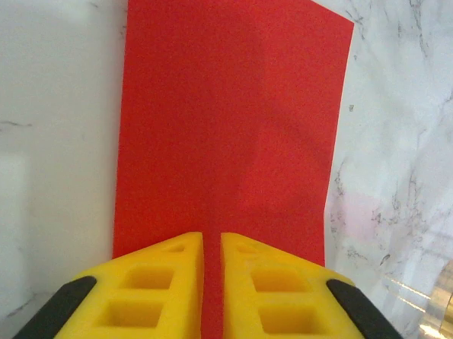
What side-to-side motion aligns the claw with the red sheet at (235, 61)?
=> 0.007 m right, approximately.
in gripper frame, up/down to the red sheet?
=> 0.054 m up.
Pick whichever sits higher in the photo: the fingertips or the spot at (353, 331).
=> In the photo, the fingertips appear higher than the spot at (353, 331).
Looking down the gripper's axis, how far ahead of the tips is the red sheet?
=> Looks like 0.022 m.
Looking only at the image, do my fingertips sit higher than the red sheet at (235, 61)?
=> No.
